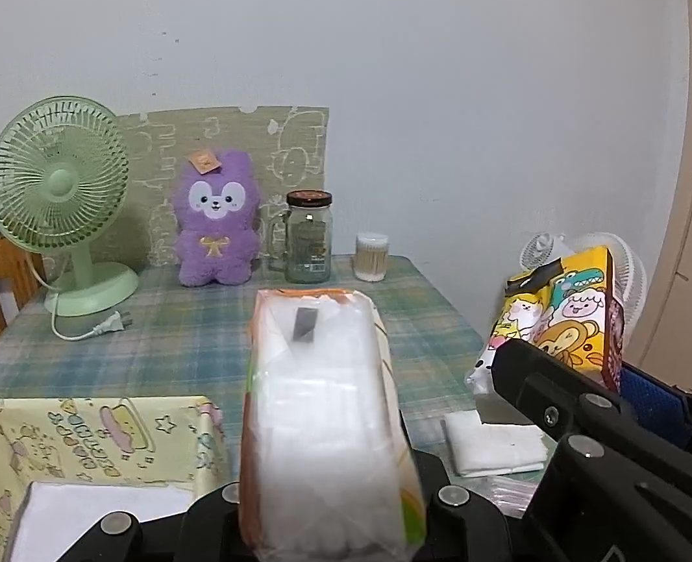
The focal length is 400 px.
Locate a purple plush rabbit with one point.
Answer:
(216, 224)

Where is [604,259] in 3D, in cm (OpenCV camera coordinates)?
(10.3, -1.1, 13.6)

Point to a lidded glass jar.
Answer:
(308, 237)

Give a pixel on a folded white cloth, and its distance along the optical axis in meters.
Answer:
(76, 516), 0.219 meters

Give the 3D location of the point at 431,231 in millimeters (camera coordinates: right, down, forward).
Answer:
(176, -104, 812)

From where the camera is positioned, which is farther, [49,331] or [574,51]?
[574,51]

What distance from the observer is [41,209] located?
1.326 feet

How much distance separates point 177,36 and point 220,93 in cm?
13.6

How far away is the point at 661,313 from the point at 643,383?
4.126ft

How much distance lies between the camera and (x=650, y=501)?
38mm

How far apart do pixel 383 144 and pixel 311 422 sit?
2.346 ft

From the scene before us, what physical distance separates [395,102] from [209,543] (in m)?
0.744

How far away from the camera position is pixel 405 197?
76.9 centimetres

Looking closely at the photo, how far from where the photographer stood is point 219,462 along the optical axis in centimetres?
22.8

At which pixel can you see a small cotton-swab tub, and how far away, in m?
(372, 257), 0.665 m

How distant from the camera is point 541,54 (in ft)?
2.298

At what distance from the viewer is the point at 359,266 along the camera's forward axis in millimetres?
682

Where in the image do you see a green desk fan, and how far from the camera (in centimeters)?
(60, 198), 41.1 centimeters

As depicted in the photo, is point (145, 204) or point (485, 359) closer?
point (485, 359)

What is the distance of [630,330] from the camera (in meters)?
0.633

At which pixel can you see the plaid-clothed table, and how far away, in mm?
(180,341), 478 mm

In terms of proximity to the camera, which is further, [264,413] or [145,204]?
[145,204]

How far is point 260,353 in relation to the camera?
69 mm
